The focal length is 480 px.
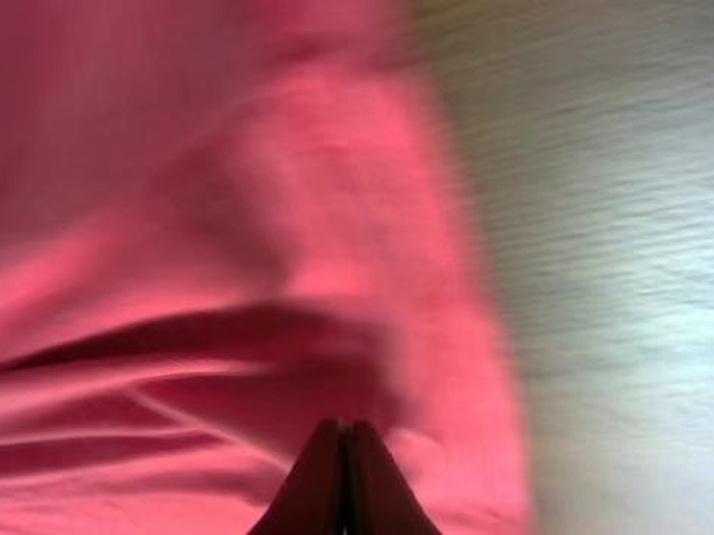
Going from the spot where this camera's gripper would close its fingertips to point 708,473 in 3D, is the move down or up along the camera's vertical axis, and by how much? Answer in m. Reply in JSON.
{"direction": "down", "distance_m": 0.028}

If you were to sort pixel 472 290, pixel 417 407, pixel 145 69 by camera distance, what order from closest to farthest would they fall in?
pixel 145 69 < pixel 472 290 < pixel 417 407

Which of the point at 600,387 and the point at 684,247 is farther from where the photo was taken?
the point at 600,387

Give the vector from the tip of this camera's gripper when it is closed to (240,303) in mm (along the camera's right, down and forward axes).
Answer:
(-27, -25, 27)

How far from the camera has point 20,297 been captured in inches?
4.91

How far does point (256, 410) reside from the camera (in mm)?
137

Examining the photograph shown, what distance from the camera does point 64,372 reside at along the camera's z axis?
13.6 cm

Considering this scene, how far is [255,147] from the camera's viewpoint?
0.327 feet

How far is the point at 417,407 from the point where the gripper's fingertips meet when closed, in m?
0.048

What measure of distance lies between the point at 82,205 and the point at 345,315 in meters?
0.067

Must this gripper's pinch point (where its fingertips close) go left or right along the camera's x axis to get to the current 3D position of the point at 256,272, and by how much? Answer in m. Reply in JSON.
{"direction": "left", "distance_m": 0.021}

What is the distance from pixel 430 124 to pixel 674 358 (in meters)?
0.087

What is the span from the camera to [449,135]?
0.313ft

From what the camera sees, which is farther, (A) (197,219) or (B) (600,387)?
(B) (600,387)

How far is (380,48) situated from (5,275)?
10.9 centimetres

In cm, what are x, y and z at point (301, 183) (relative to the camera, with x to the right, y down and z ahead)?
(-1.2, -1.8, 10.4)

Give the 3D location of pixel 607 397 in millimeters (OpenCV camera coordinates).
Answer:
(68, 35, 133)

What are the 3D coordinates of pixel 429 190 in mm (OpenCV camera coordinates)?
(15, -16, 103)

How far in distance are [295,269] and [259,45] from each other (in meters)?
0.049

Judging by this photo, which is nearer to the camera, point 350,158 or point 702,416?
point 350,158

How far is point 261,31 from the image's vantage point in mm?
87

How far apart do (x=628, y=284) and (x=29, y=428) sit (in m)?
0.180

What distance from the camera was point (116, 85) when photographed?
9.6cm

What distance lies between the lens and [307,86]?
0.092 m

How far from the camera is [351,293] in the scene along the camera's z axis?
11.8 centimetres

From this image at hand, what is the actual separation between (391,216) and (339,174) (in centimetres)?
1.5

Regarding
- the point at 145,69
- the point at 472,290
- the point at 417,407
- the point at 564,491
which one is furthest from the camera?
the point at 564,491
